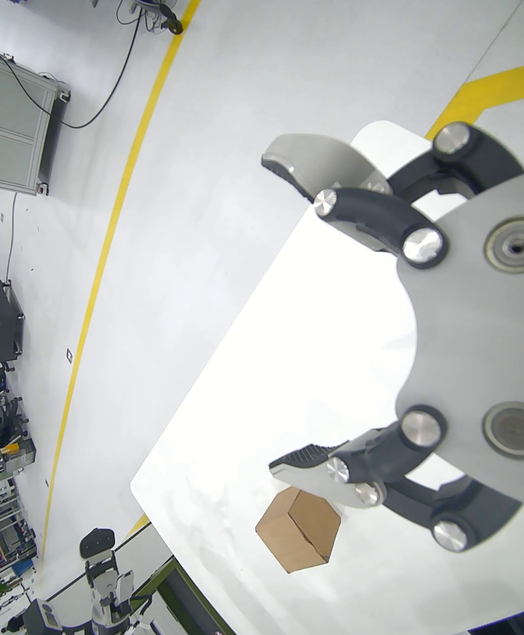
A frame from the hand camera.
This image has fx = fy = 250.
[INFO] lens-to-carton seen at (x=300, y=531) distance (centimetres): 31
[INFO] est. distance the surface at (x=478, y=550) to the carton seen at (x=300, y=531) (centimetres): 24
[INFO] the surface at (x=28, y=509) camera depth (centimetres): 271
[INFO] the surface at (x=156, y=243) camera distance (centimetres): 140
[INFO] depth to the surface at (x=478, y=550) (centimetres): 28
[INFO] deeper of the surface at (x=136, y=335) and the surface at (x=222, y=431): surface at (x=136, y=335)
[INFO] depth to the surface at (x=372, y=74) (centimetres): 79
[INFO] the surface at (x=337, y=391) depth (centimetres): 36
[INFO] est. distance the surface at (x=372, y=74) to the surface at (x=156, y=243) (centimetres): 125
